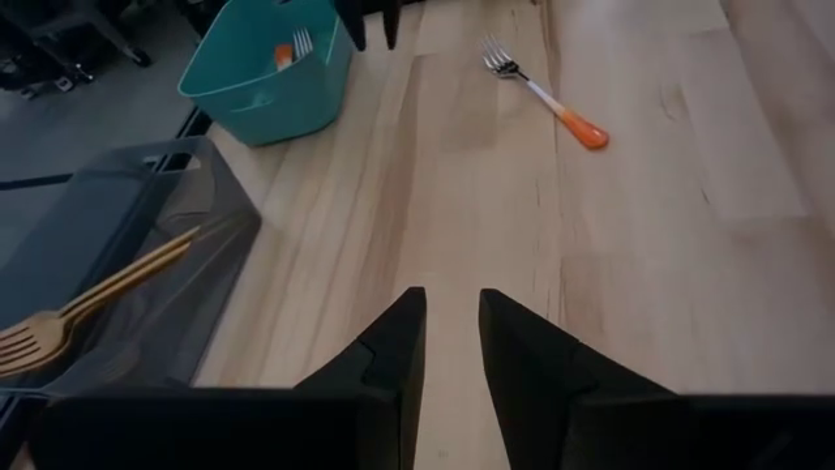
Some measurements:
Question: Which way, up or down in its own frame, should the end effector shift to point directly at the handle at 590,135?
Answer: up

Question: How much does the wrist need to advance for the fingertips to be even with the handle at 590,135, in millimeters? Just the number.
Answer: 223

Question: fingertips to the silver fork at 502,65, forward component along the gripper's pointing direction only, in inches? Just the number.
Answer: 12.8

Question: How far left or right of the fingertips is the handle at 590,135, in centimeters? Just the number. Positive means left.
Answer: -11.5

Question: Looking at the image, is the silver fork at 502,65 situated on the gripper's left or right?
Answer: right

